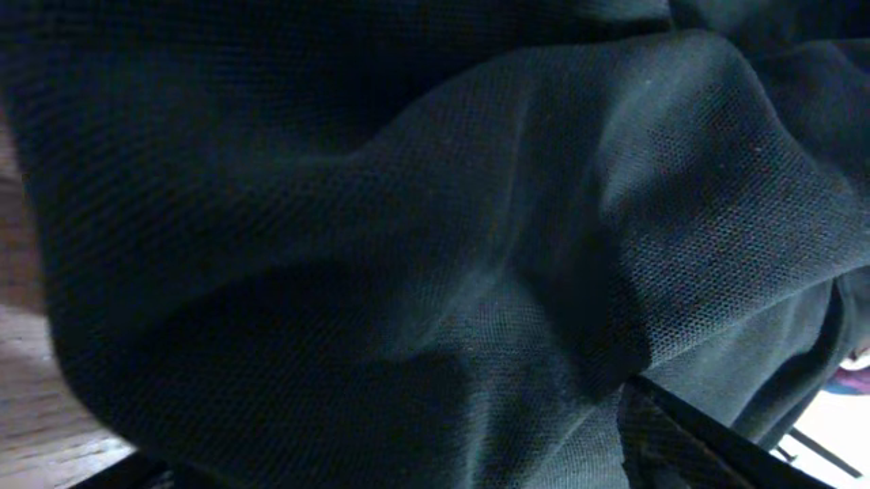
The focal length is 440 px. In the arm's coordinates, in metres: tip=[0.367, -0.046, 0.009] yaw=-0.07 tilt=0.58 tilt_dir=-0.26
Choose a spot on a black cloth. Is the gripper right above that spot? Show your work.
Black cloth: pixel (422, 212)
Where the gripper would land: (434, 401)
Gap right in the image ≈ -0.004 m
Gap up in the image ≈ 0.049 m
Image right, in the arm's axes = (cos(yaw), sin(yaw)) = (cos(-0.07), sin(-0.07)) = (0.998, -0.070)
Image up, in the arm's axes = (-sin(yaw), cos(yaw)) = (0.070, 0.998)
Move = gap right * image right + gap up * image up = -0.004 * (0.998, -0.070) + 0.049 * (0.070, 0.998) = (-0.001, 0.049) m
New position = tip + move = (0.367, -0.046) + (-0.001, 0.049) = (0.366, 0.003) m
Distance to move = sqrt((-0.001)^2 + 0.049^2) = 0.049 m
Lined up (within 0.02 m)? 0.049 >= 0.02, so no
